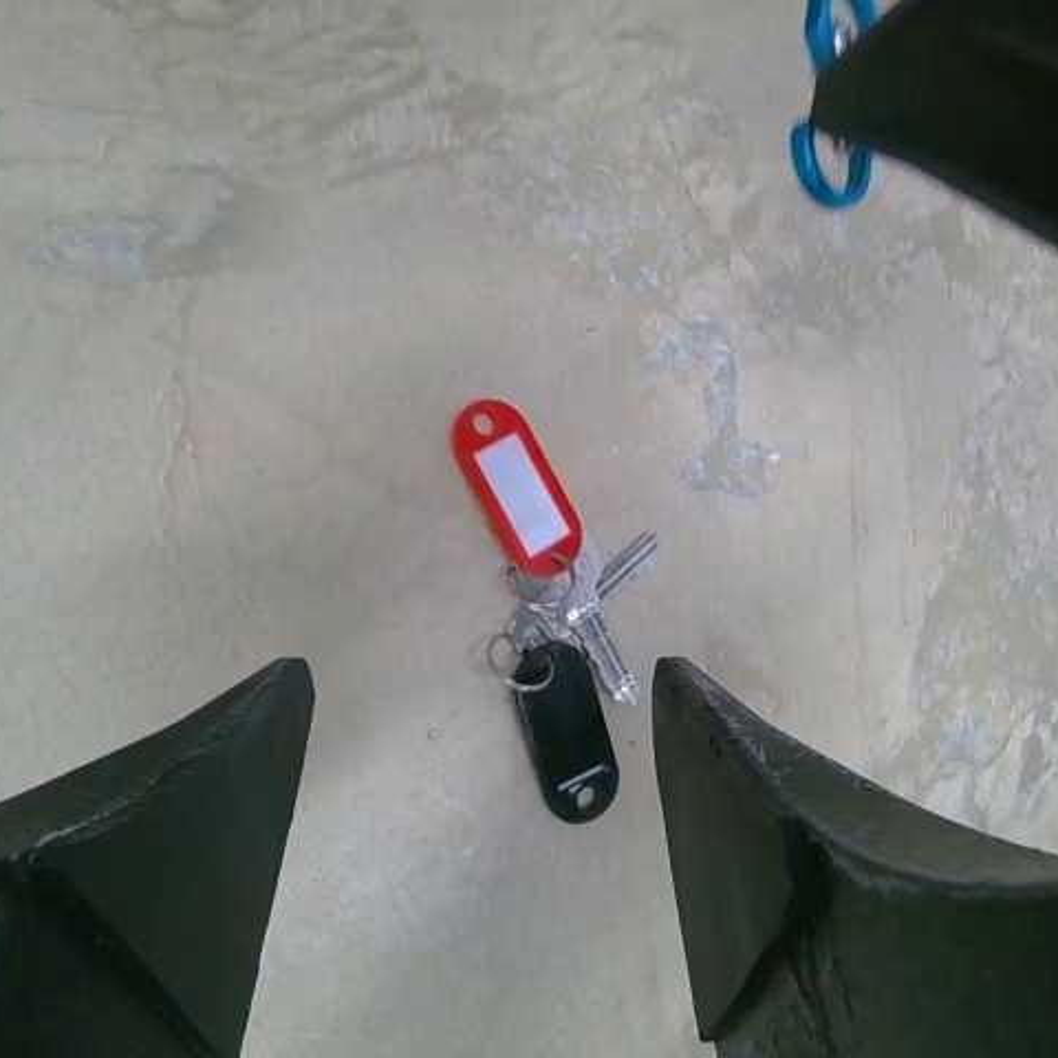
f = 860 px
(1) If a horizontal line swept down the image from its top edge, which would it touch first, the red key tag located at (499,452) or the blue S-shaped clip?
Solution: the blue S-shaped clip
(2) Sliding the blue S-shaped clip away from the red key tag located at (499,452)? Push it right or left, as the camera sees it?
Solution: right
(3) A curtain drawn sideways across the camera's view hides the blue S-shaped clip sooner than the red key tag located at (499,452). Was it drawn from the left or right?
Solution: right
